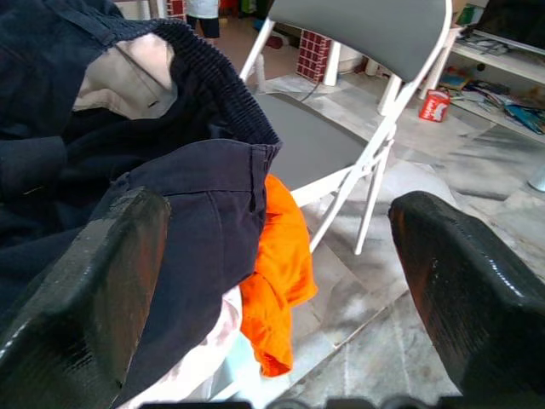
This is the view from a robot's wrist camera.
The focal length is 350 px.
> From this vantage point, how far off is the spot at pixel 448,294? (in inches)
2.8
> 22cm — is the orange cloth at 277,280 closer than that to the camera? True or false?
false
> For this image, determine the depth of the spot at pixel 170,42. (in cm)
25.8
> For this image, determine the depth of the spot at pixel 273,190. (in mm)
324
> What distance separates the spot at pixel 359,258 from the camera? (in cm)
107.6
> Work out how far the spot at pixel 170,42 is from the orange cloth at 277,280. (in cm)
20.3
